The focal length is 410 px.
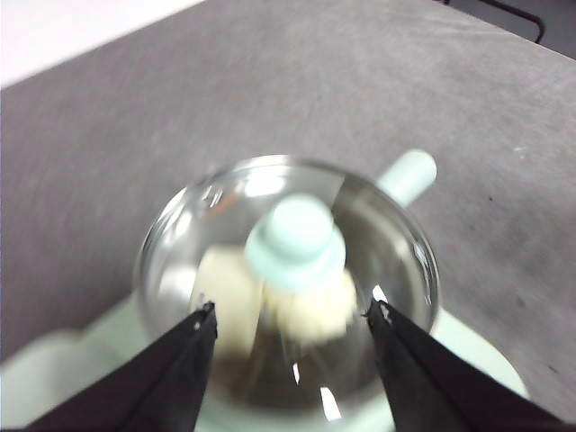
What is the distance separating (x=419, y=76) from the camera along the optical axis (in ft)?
1.88

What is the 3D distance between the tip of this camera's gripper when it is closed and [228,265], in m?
0.12

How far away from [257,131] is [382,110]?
6.52 inches

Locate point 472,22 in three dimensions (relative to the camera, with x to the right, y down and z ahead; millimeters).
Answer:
(293, -319, 675)

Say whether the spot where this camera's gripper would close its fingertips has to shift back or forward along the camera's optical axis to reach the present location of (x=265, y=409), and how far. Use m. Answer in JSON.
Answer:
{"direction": "forward", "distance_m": 0.064}

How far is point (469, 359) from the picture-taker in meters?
0.28

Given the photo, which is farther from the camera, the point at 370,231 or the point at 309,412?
the point at 370,231

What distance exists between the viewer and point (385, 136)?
0.50m

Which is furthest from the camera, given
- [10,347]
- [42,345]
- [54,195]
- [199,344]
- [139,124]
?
[139,124]

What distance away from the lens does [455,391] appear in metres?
0.07

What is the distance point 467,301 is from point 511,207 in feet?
0.45

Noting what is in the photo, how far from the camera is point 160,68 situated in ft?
1.76

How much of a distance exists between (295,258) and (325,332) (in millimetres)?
63

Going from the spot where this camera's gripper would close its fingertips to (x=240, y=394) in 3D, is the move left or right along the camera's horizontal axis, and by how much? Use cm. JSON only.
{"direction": "left", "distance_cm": 2.7}

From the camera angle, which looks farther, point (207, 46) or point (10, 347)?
point (207, 46)

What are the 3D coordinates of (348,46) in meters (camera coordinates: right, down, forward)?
(0.080, -0.251, 0.604)

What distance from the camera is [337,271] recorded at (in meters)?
0.20

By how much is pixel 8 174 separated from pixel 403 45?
1.775 feet

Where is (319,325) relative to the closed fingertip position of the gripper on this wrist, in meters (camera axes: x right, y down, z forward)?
(0.013, 0.031, 0.105)

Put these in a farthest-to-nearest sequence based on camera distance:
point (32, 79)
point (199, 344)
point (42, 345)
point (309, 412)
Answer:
point (32, 79), point (42, 345), point (309, 412), point (199, 344)

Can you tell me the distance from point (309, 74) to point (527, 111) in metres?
0.30

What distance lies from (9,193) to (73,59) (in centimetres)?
22.3

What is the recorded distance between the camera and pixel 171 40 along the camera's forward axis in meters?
0.57

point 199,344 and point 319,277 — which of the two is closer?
point 199,344

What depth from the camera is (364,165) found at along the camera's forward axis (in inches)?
18.31

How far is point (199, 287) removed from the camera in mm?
232

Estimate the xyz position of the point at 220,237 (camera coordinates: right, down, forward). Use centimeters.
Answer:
(-4.8, 1.3, 26.1)
